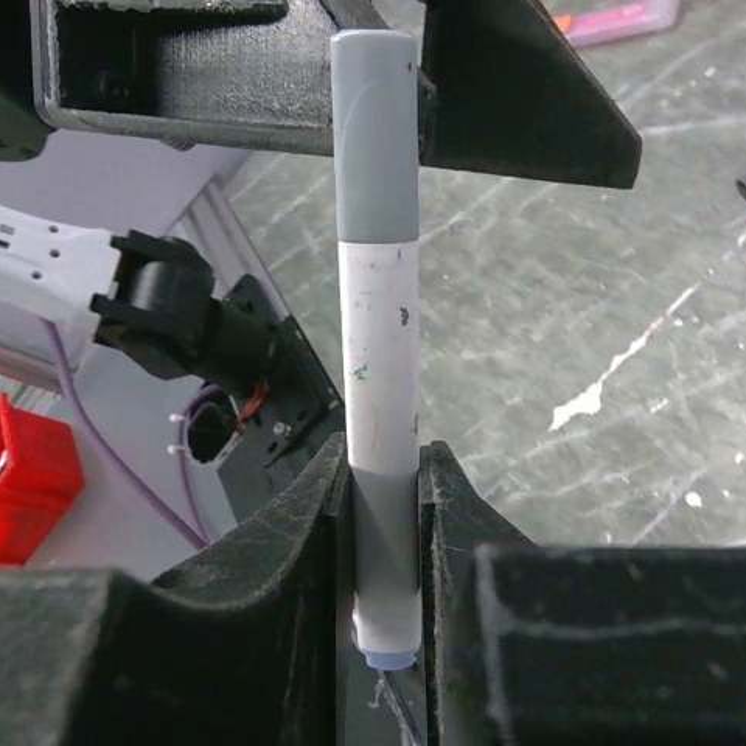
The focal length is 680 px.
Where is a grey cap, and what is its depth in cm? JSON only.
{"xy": [373, 55], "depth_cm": 10.3}
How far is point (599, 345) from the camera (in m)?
0.389
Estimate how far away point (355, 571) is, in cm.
12.1
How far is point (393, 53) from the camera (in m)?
0.103
